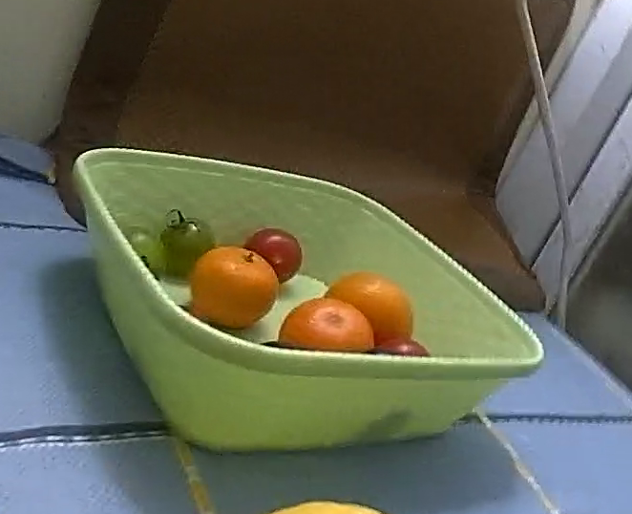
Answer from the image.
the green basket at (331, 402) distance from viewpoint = 23.2 cm
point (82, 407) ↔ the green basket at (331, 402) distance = 8.7 cm
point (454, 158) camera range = 61.1 cm
